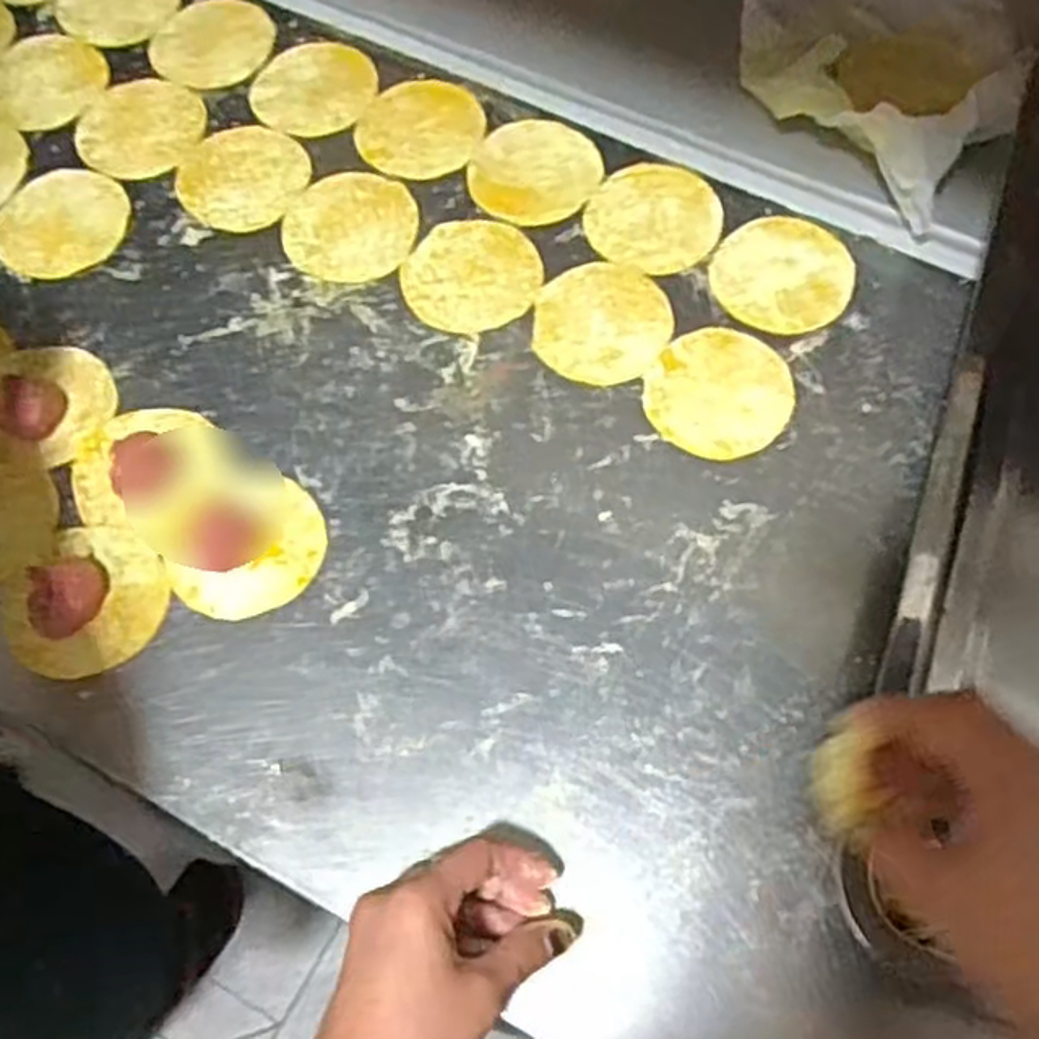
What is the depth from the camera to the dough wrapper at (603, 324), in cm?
60.7
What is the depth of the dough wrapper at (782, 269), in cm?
62.0
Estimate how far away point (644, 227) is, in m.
0.64
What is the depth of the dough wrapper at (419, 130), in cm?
67.0
